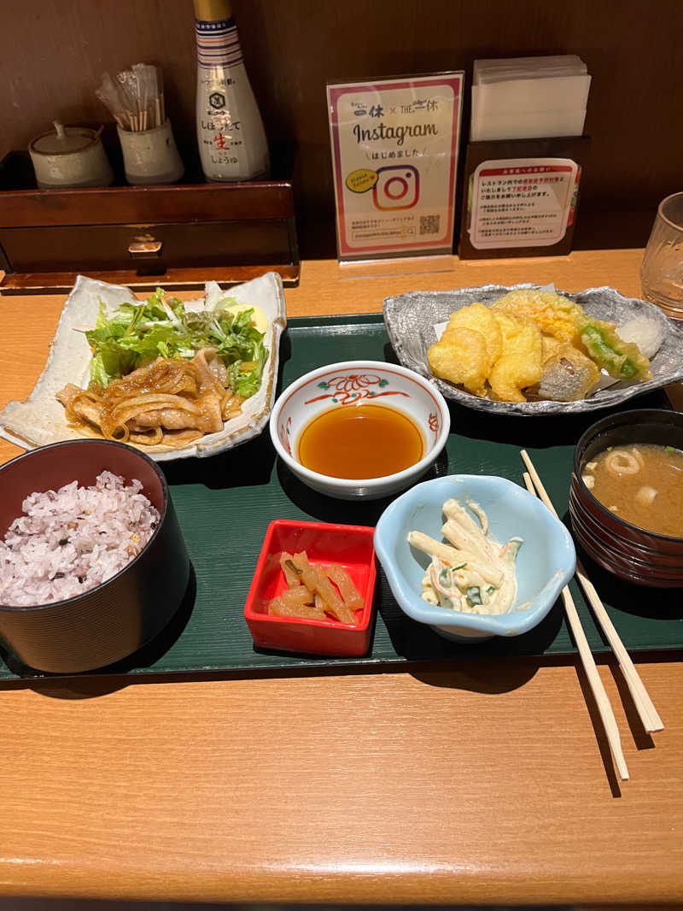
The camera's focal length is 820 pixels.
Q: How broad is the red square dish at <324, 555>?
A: Around 0.071 m.
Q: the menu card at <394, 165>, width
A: Around 0.095 m.
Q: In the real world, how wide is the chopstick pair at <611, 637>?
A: Around 0.020 m.
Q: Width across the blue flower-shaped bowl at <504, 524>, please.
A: Around 0.106 m.
